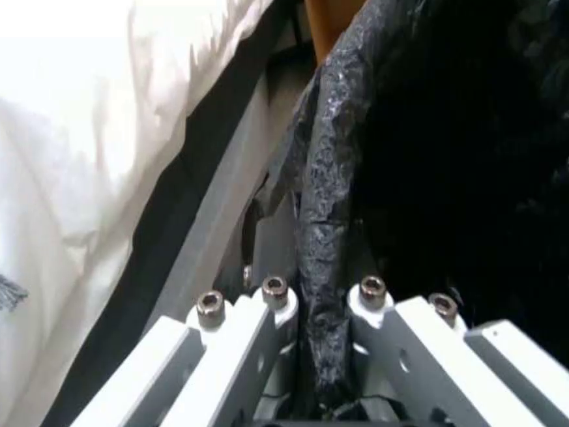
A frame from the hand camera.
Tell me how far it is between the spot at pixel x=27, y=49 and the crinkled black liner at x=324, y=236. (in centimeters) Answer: 29.6 centimeters
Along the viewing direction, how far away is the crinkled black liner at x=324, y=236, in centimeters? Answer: 10.1 centimeters
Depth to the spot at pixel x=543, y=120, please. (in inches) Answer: 6.3 inches
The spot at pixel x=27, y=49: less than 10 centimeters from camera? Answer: no
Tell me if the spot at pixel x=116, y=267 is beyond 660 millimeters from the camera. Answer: no
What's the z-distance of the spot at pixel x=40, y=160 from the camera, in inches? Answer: 10.1 inches
